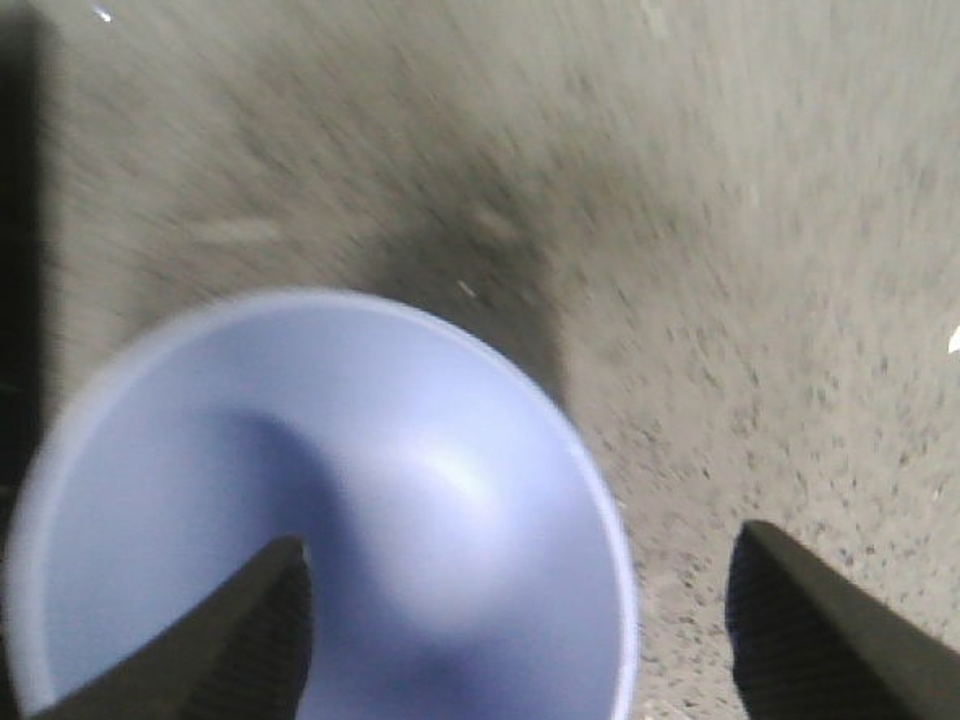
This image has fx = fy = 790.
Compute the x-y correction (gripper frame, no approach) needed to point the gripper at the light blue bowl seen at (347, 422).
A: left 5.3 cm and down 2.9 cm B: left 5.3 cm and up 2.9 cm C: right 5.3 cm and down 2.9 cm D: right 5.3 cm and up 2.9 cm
A
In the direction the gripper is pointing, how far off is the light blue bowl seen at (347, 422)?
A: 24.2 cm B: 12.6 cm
B
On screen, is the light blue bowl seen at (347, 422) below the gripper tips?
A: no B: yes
A
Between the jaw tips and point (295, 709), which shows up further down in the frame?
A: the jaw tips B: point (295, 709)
B
